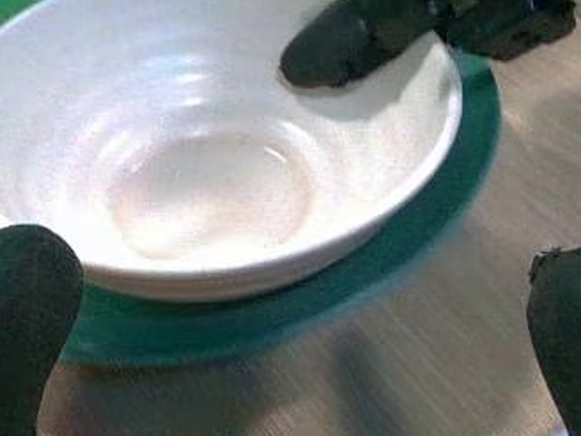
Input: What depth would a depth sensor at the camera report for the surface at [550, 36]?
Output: Approximately 20.5 cm.
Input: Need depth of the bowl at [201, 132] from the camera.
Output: Roughly 29.1 cm from the viewpoint.
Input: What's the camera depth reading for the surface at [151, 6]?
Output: Approximately 28.8 cm.
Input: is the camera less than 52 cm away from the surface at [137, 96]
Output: yes
